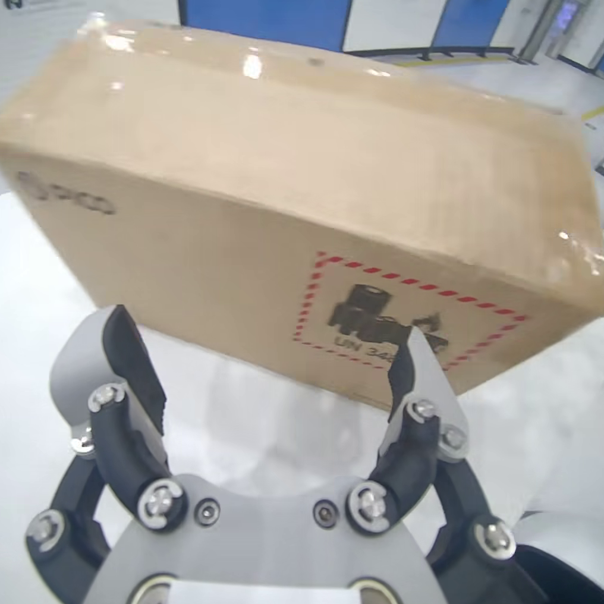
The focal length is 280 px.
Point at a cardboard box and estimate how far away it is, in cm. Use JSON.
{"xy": [277, 208], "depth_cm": 11.8}
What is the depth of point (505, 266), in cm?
11.1
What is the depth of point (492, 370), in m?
0.16
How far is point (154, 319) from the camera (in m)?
0.24
